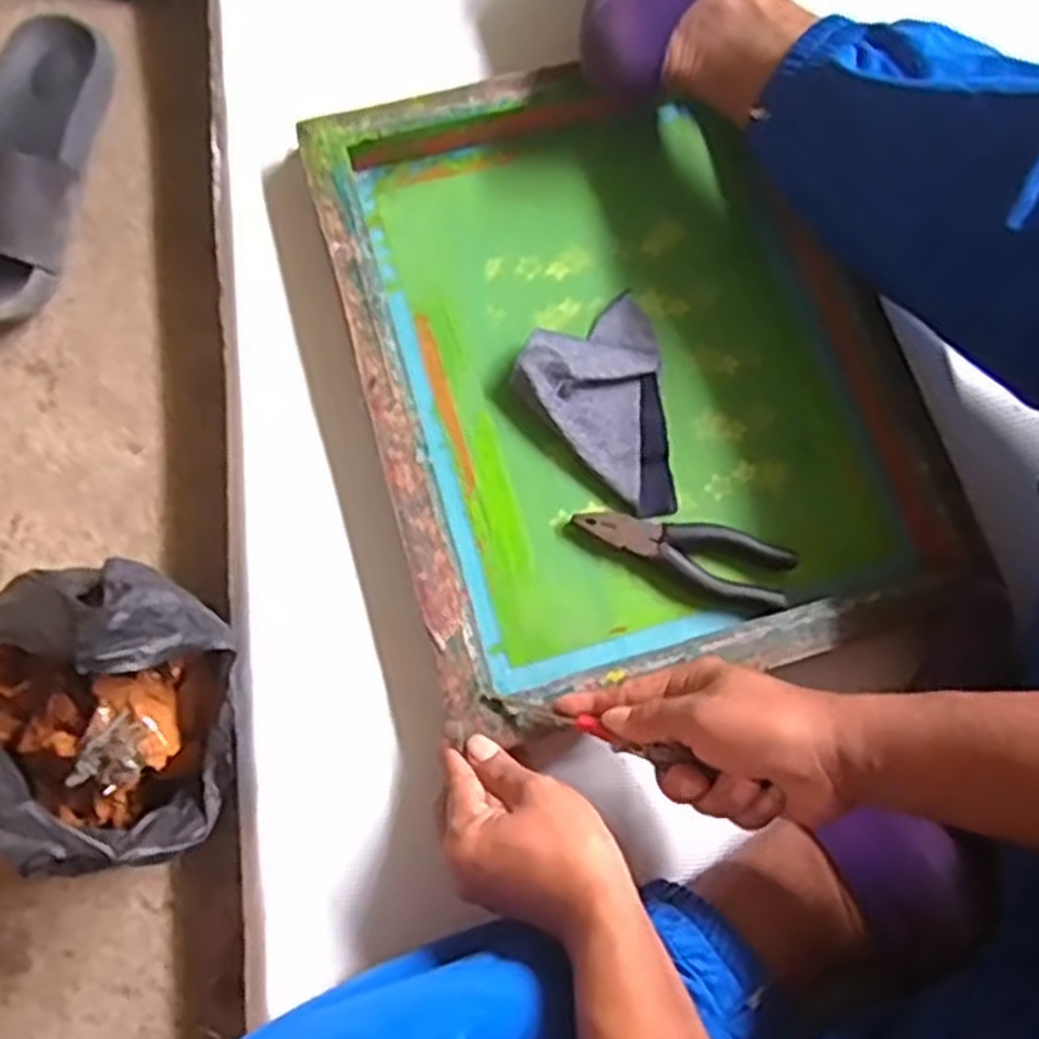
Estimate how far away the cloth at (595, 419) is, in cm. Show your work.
Edges: (594, 322), (675, 512)
Real size parallel to the image plane ~ 14.4 cm
Size in the image = sqrt((675 - 594)**2 + (512 - 322)**2) = 207 px
Focal length ~ 920 px
Distance = focal length * real size / size in the image = 920 * 14.4 / 207 = 64.0 cm
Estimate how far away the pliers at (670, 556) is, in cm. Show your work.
Edges: (572, 515), (788, 600)
Real size parallel to the image plane ~ 15.5 cm
Size in the image = sqrt((788 - 572)**2 + (600 - 515)**2) = 232 px
Distance = focal length * real size / size in the image = 920 * 15.5 / 232 = 61.5 cm
